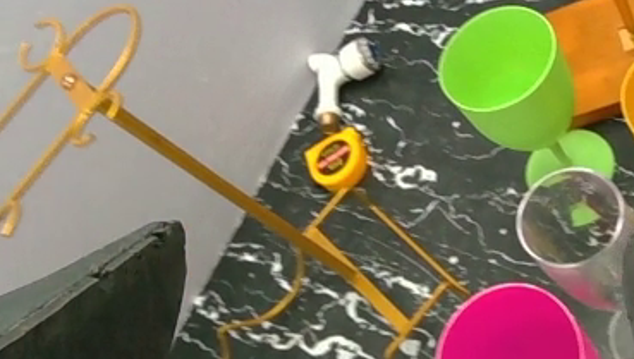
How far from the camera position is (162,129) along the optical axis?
715 millimetres

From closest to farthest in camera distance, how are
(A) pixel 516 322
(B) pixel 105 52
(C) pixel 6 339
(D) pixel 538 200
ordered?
(C) pixel 6 339 → (D) pixel 538 200 → (A) pixel 516 322 → (B) pixel 105 52

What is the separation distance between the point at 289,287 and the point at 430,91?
23.3 cm

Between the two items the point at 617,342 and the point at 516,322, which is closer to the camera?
the point at 516,322

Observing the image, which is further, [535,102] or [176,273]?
[535,102]

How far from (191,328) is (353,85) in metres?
0.297

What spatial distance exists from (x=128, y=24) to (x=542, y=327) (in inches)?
17.49

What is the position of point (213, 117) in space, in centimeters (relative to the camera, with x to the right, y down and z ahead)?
(-9.9, -6.2, 75.1)

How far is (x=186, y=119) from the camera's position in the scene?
0.731 metres

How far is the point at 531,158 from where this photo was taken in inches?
24.31

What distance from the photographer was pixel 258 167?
0.802 m

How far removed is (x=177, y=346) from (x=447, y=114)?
1.135 feet

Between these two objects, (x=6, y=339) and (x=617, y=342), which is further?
(x=617, y=342)

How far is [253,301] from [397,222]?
0.165 m

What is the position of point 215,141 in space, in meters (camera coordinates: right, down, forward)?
(-0.098, -0.038, 0.759)

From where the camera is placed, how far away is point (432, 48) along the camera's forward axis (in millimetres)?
751

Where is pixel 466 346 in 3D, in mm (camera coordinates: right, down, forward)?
(86, 95, 422)

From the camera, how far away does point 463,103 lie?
0.495m

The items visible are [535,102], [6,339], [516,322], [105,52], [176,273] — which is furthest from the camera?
[105,52]

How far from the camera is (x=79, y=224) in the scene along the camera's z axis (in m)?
0.677

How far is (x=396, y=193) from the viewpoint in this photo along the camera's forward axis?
2.273 feet

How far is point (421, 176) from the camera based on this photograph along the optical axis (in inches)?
26.90

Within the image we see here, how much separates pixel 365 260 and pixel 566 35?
27.1cm
